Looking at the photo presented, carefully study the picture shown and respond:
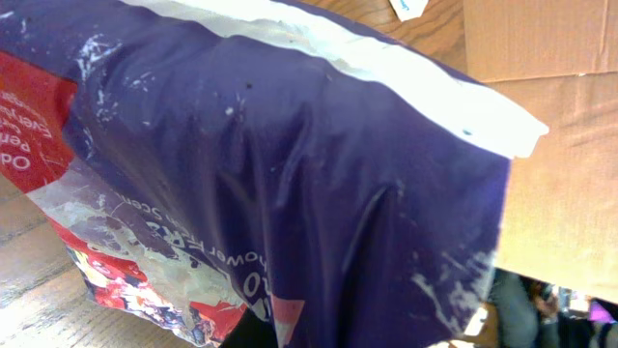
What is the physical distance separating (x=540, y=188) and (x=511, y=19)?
28.6 cm

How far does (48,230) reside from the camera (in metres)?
0.153

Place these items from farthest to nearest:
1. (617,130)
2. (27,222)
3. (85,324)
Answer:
(617,130)
(85,324)
(27,222)

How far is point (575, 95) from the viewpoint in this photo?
0.457 metres

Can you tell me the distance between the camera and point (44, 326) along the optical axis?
0.510 feet

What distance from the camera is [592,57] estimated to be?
1.406ft

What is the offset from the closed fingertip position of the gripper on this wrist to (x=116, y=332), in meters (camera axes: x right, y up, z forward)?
(-0.109, -0.057, 0.084)

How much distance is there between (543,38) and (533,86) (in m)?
0.070

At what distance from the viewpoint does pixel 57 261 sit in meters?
0.156

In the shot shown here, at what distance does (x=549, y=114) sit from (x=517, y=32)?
0.138 metres

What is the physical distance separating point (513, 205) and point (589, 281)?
0.186 m

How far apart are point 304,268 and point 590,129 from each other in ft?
1.915

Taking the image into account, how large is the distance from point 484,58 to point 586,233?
34.8 cm

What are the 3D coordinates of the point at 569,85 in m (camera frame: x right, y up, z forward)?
(0.387, 0.128, 0.456)

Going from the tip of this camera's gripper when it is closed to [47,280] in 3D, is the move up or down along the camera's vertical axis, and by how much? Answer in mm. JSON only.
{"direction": "down", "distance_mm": 19}

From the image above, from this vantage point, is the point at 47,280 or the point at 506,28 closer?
the point at 47,280

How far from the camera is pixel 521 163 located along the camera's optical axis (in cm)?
54.3

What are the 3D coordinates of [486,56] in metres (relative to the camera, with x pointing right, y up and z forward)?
(0.291, 0.188, 0.503)

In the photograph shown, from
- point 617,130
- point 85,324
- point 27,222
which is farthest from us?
point 617,130

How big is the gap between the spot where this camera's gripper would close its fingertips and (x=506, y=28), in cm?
54.7

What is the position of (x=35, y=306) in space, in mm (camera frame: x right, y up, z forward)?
(-133, -66, 152)

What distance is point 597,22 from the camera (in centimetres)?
41.2

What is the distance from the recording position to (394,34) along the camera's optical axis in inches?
14.20

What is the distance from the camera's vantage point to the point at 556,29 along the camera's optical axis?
43.8 cm

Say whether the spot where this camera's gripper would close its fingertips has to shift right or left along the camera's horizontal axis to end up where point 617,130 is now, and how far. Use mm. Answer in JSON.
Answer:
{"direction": "right", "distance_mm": 447}

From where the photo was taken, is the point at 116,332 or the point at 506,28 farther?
the point at 506,28

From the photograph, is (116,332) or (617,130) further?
(617,130)
